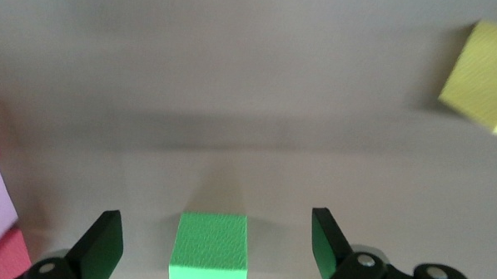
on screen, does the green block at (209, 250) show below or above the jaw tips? below
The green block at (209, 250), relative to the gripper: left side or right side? left
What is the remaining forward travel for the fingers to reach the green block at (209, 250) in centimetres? approximately 8.6 centimetres
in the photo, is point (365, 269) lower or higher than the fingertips lower
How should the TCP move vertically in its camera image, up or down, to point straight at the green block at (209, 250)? down
